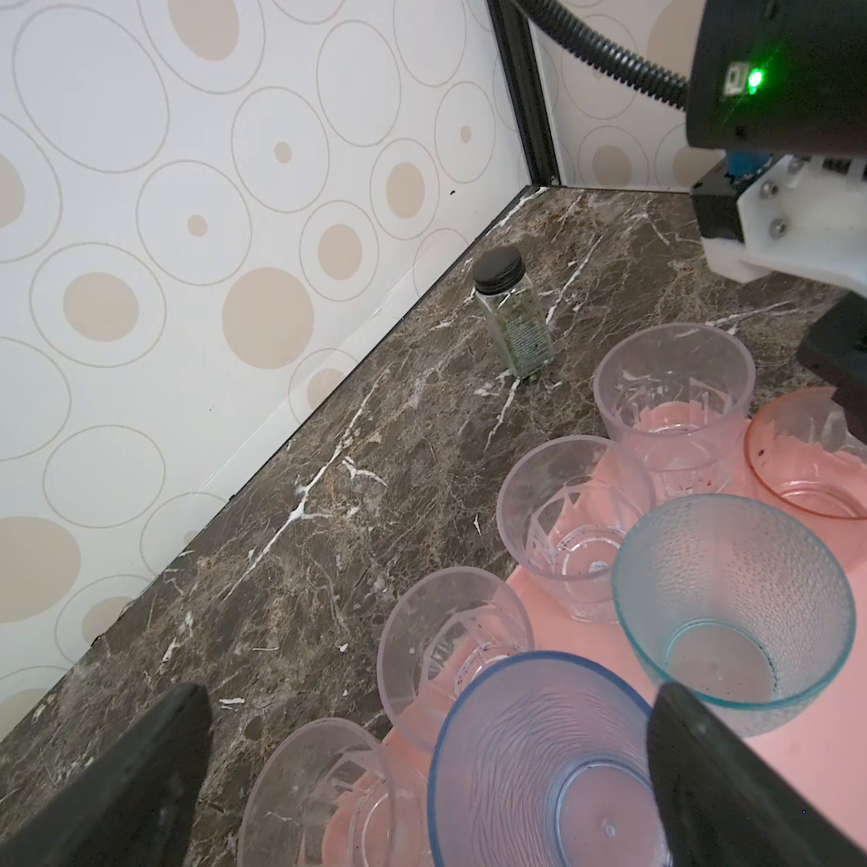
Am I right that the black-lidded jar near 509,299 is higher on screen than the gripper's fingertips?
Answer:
Yes.
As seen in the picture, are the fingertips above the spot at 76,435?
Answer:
No.
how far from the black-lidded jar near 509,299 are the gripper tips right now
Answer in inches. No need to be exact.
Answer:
Around 14 inches to the black-lidded jar near 509,299.
